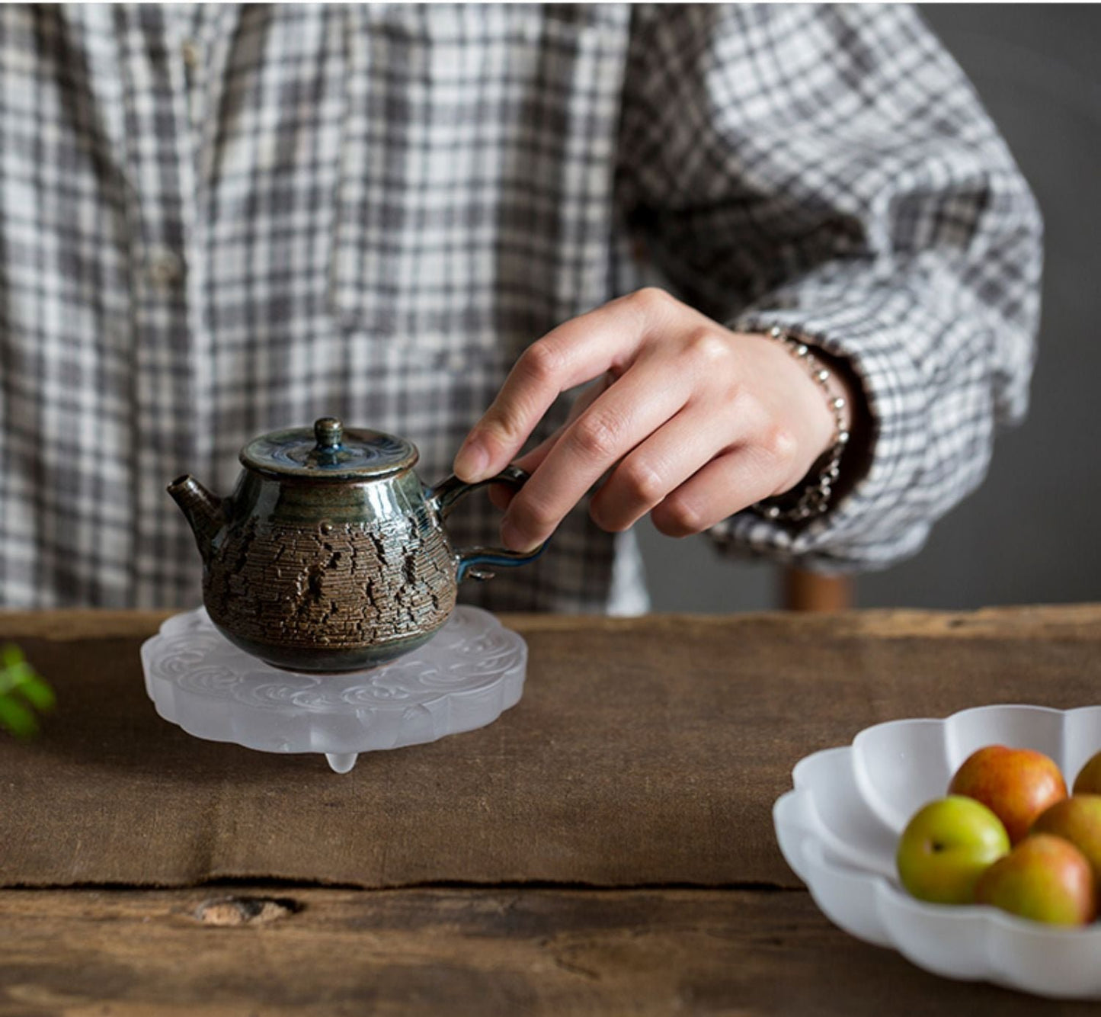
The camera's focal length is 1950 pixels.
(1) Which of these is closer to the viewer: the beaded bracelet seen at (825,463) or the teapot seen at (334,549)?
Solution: The teapot is closest.
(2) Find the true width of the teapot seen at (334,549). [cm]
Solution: About 11.2 cm.
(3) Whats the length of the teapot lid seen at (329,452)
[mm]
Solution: About 58 mm, I think.
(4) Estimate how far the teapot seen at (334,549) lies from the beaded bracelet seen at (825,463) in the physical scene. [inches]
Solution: I'd say 9.6 in.
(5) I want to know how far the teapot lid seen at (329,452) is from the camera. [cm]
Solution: 63.8 cm from the camera.
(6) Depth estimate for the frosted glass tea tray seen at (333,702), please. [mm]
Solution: Roughly 643 mm.
